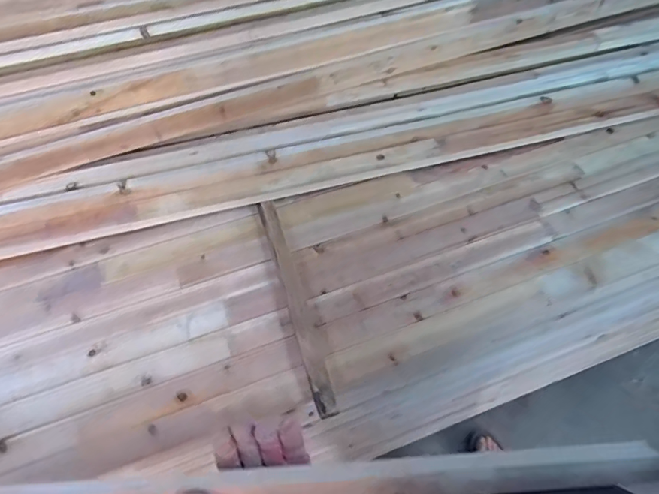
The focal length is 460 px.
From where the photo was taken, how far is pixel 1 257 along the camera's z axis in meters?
0.650

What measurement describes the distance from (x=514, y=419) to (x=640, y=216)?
0.754 m

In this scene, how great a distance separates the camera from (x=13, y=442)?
1.760ft

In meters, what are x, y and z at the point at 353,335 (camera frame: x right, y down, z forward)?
(0.030, 0.111, 0.582)

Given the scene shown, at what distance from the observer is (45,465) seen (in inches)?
20.51

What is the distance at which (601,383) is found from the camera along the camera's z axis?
123.5 centimetres

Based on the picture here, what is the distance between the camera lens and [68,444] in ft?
1.748

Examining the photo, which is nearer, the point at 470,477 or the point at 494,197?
the point at 470,477

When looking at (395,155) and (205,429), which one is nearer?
(205,429)

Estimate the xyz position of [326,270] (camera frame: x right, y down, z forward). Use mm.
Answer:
(-4, 33, 646)

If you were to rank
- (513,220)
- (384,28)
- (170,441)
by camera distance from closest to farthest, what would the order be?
(170,441) → (513,220) → (384,28)

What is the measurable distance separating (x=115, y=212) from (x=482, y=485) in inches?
22.77

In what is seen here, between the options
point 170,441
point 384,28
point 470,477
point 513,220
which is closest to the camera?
point 470,477

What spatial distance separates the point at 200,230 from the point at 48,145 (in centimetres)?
25.1

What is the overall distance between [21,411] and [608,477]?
2.098 feet

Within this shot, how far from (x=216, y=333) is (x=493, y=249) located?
38.9 cm

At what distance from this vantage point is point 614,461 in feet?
1.367

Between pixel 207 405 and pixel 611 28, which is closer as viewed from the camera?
pixel 207 405

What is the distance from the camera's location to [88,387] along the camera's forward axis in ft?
1.861

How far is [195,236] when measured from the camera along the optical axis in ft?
2.232

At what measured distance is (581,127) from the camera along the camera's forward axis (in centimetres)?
67.6

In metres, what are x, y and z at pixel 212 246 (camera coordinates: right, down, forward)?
(-0.171, -0.001, 0.672)

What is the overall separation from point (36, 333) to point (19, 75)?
0.385 m
